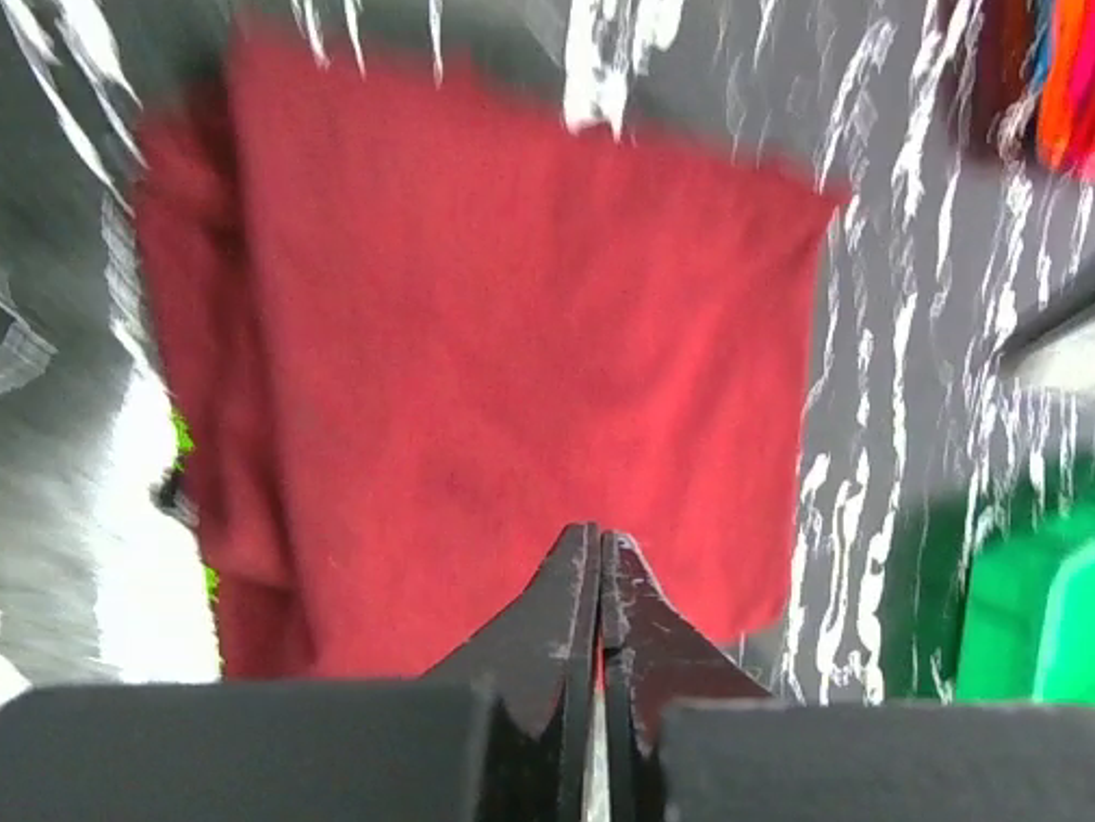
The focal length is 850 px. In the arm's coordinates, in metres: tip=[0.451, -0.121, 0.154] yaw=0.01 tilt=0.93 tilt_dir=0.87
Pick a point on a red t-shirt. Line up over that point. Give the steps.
Red t-shirt: pixel (545, 343)
Going straight down, the gripper lands at: (330, 439)
Gap right in the picture: about 0.077 m
Gap up in the picture: about 0.021 m
Picture right, in the arm's axes = (cos(yaw), sin(yaw)) = (cos(0.01), sin(0.01)) = (1.000, 0.010)
Picture up, in the arm's axes = (-sin(yaw), cos(yaw)) = (-0.010, 1.000)
Move = gap right * picture right + gap up * picture up = 0.077 * (1.000, 0.010) + 0.021 * (-0.010, 1.000) = (0.077, 0.022) m
Goal = tip + move = (0.451, -0.121) + (0.077, 0.022) = (0.528, -0.099) m
Length of the move = sqrt(0.077^2 + 0.022^2) = 0.080 m
Lined up before the move (within 0.02 m)? 0.080 >= 0.02, so no
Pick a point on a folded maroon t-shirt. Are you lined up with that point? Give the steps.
Folded maroon t-shirt: pixel (491, 343)
Going straight down, the gripper lands at: (330, 439)
Gap right in the picture: about 0.056 m
Gap up in the picture: about 0.022 m
Picture right, in the arm's axes = (cos(yaw), sin(yaw)) = (cos(0.01), sin(0.01)) = (1.000, 0.010)
Picture up, in the arm's axes = (-sin(yaw), cos(yaw)) = (-0.010, 1.000)
Move = gap right * picture right + gap up * picture up = 0.056 * (1.000, 0.010) + 0.022 * (-0.010, 1.000) = (0.056, 0.023) m
Goal = tip + move = (0.451, -0.121) + (0.056, 0.023) = (0.507, -0.098) m
Length of the move = sqrt(0.056^2 + 0.023^2) = 0.061 m
Lined up (within 0.02 m)? 0.061 >= 0.02, so no
